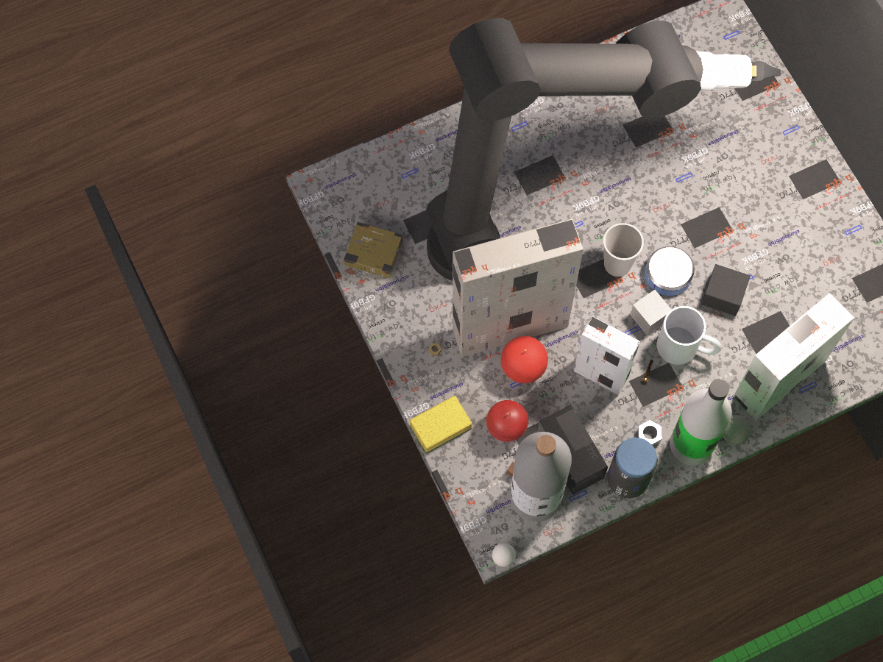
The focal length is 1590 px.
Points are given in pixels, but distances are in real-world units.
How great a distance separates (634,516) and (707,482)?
0.175m

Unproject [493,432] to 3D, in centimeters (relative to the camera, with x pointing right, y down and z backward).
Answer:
(8.8, 17.2, -270.1)

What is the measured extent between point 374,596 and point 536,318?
0.869 metres

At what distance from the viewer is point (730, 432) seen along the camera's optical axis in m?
2.700

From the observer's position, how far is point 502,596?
3.306 meters

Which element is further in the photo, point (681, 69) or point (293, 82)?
point (293, 82)

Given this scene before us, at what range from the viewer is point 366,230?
2855 mm

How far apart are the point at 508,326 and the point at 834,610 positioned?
81.5 centimetres

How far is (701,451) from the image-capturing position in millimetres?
2650

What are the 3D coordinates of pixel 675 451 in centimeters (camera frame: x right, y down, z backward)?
(39.9, 20.7, -271.4)

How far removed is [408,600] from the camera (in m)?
3.303

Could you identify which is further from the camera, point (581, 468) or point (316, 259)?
point (316, 259)

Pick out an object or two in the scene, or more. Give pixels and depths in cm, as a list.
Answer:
- box (792, 356): 256.7 cm
- ball (503, 554): 263.1 cm

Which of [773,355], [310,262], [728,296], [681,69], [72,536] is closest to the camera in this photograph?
[681,69]

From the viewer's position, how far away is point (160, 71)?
3750mm

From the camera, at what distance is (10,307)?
353.9cm

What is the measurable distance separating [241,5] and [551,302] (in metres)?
1.508

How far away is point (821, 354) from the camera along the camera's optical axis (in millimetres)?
2671
